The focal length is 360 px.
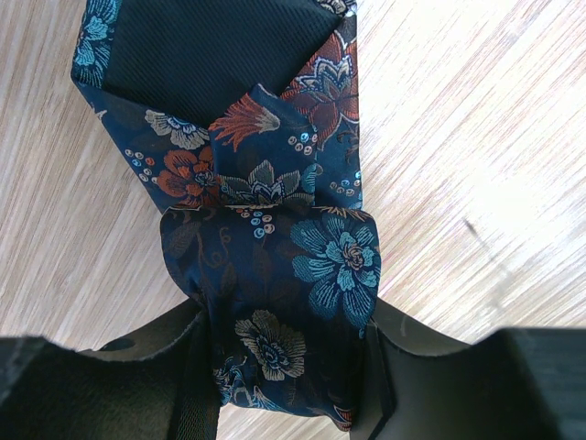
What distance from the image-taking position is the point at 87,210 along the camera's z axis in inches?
5.08

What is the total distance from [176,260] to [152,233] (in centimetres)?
4.1

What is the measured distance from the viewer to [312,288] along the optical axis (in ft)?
0.31

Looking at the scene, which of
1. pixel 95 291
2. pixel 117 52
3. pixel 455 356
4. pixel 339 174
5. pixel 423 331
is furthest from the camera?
pixel 95 291

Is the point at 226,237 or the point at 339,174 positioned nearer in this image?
the point at 226,237

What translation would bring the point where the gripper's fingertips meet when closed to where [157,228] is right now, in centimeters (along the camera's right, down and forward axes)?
(-4.8, -1.6, -1.3)

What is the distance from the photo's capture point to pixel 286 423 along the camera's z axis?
0.23m

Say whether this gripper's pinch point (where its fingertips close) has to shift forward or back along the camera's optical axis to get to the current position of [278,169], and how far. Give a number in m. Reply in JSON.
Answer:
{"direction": "back", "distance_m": 0.040}

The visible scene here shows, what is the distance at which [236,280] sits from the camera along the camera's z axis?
0.317 feet

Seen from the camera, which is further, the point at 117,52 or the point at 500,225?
the point at 500,225

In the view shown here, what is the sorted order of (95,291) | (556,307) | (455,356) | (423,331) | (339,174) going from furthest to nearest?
(556,307) > (95,291) > (339,174) > (423,331) > (455,356)

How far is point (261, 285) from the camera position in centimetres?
9.5

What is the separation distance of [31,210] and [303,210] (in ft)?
0.33

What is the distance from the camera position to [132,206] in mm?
130

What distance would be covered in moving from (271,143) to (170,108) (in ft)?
0.11

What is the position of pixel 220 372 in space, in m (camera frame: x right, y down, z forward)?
(-0.019, 0.039, 0.092)

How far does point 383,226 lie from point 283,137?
0.209ft

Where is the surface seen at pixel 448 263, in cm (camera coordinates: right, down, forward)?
(7.1, 1.9, 16.4)

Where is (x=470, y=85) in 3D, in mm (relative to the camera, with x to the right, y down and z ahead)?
(59, -46, 119)

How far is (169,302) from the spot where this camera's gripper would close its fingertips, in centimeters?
5.5

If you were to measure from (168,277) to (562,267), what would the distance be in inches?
7.29

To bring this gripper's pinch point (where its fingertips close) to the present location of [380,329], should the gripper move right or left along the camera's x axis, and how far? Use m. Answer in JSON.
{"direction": "right", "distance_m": 0.022}

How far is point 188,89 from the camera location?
0.11 metres

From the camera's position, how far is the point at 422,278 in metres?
0.17

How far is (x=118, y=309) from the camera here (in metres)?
0.16

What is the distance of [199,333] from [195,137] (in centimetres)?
6.1
